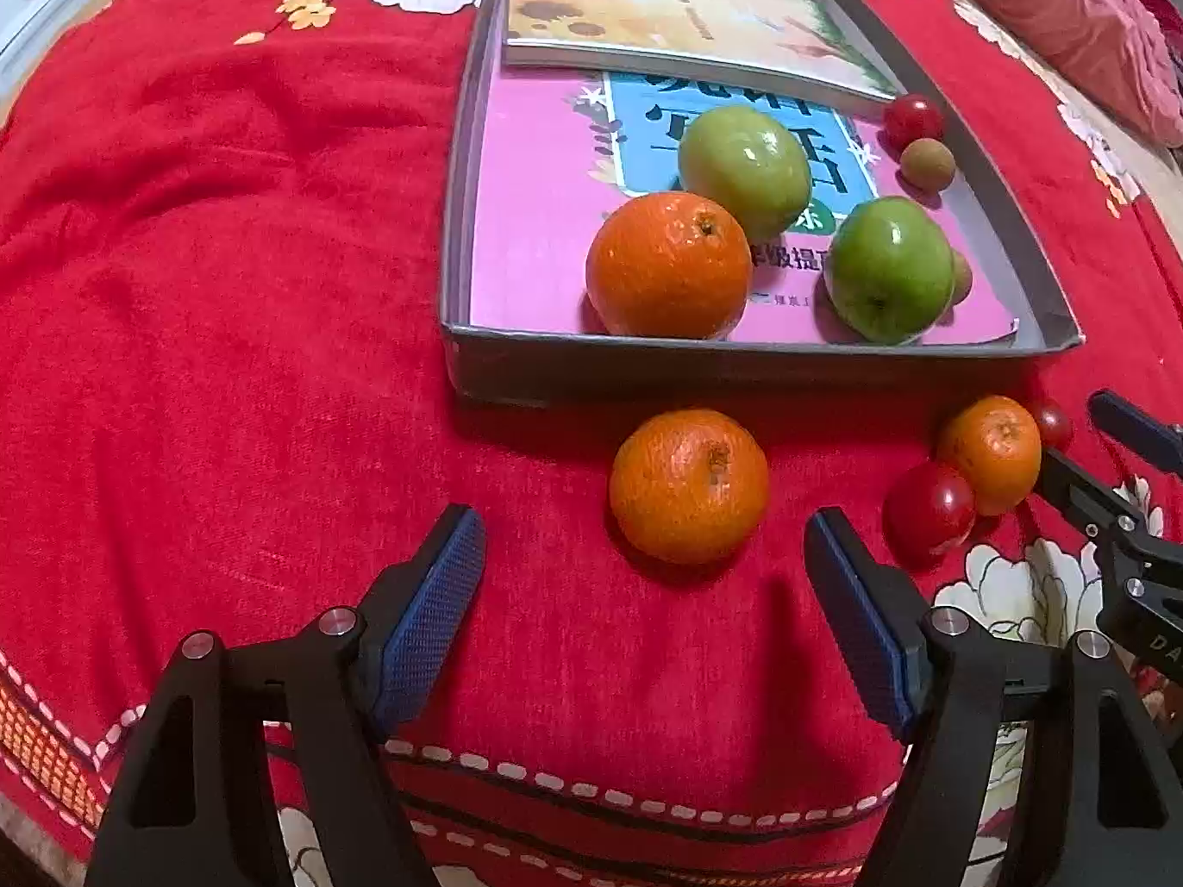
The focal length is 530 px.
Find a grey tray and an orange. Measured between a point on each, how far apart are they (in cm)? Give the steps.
Grey tray: at (528, 368), depth: about 11.6 cm
Orange: at (667, 266), depth: about 11.6 cm
Difference in the image plane: about 3.8 cm
Depth difference = 11.6 - 11.6 = 0.0 cm
Distance = sqrt(difference in the image plane^2 + depth difference^2) = sqrt(3.8^2 + 0.0^2) = 3.8 cm
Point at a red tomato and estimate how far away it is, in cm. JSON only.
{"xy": [930, 508], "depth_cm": 13.9}
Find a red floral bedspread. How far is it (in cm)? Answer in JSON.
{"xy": [217, 419], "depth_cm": 10.6}
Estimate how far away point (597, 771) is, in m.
0.100
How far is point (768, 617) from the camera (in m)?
0.128
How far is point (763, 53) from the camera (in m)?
0.220
